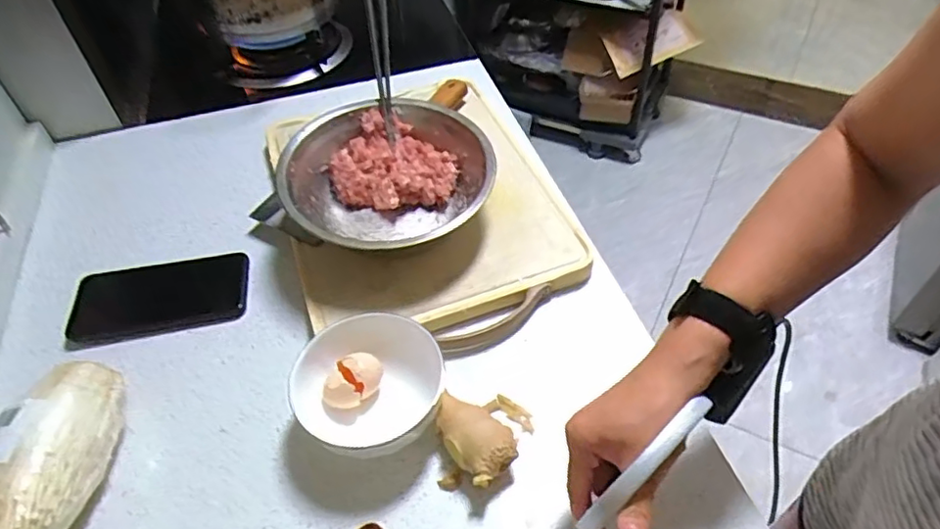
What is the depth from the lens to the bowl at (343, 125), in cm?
61.9
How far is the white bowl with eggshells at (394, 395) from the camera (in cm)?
49.7
